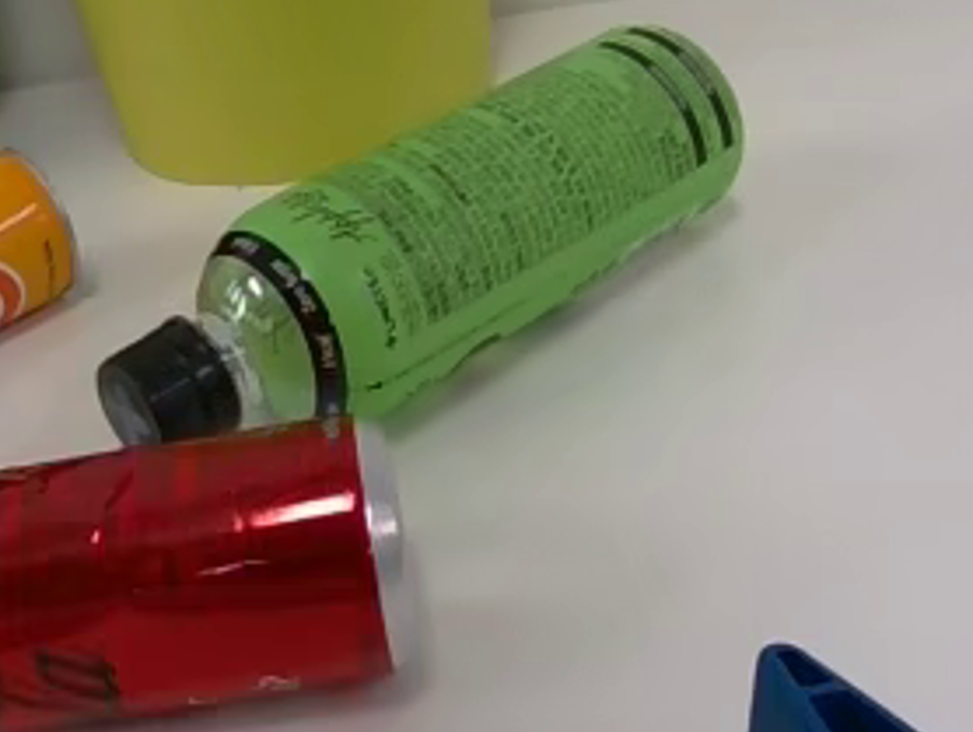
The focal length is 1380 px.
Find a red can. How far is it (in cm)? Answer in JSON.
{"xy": [134, 583], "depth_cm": 25.7}
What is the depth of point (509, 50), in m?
0.615
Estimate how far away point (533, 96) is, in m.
0.383
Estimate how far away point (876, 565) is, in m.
0.288
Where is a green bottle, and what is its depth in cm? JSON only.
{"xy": [383, 278], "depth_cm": 33.4}
